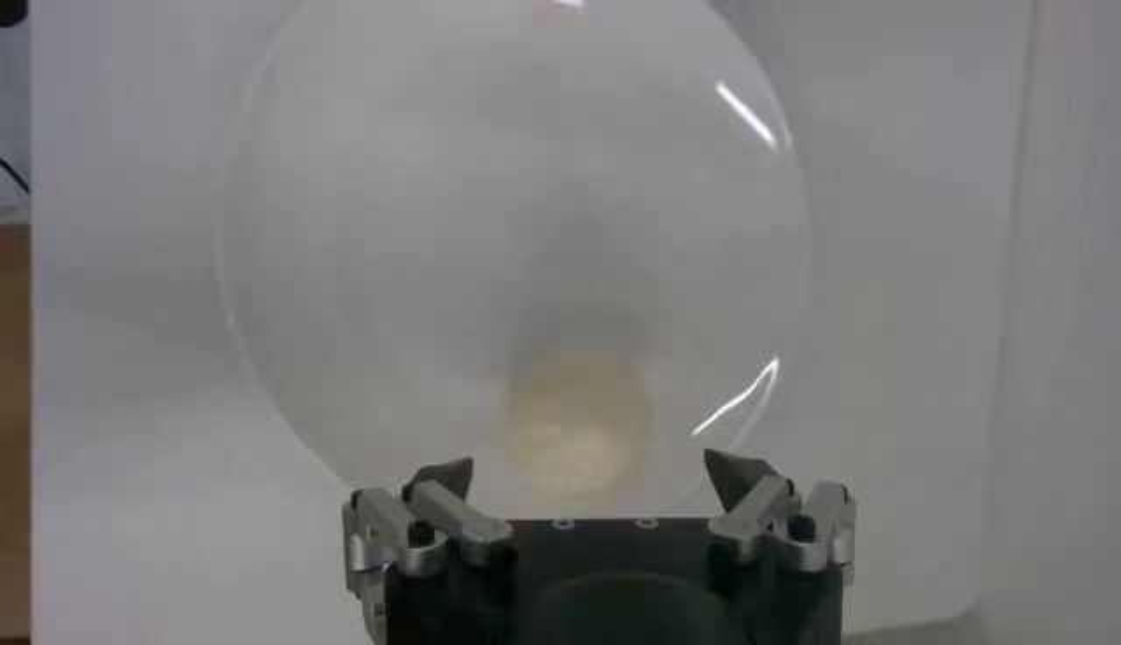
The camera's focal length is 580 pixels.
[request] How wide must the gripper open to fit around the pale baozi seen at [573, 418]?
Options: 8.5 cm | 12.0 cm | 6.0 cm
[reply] 8.5 cm
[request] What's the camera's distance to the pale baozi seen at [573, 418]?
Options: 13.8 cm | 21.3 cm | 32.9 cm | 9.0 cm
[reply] 32.9 cm
